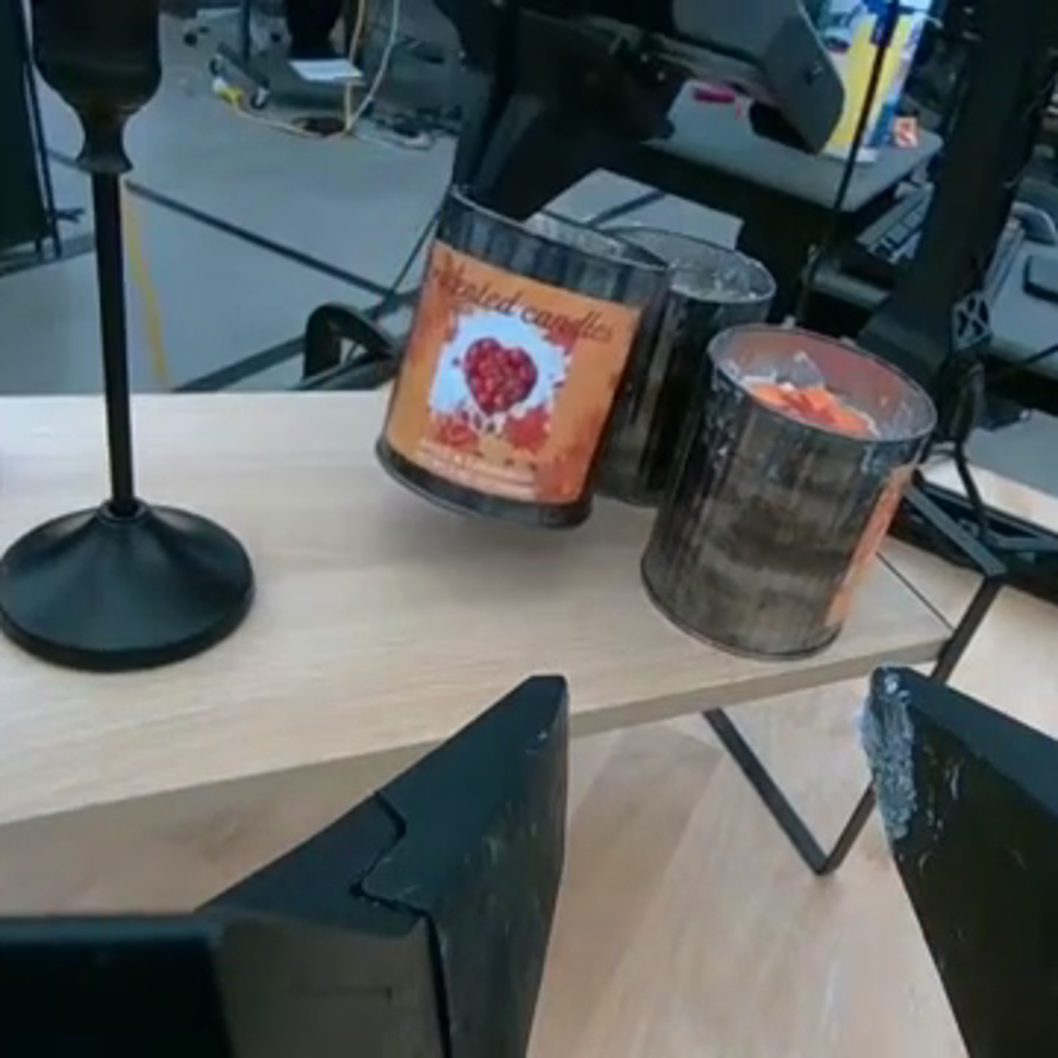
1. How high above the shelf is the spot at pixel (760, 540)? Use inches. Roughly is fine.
2 in
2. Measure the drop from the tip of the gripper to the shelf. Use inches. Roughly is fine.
5 in
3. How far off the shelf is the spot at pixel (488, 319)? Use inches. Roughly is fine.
3 in
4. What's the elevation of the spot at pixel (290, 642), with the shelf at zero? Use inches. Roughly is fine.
0 in
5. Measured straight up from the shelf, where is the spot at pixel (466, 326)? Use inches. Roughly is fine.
3 in
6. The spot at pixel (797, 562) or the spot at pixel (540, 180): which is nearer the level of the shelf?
the spot at pixel (797, 562)
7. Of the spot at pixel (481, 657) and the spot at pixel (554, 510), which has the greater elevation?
the spot at pixel (554, 510)
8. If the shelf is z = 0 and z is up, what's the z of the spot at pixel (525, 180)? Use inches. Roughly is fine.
5 in
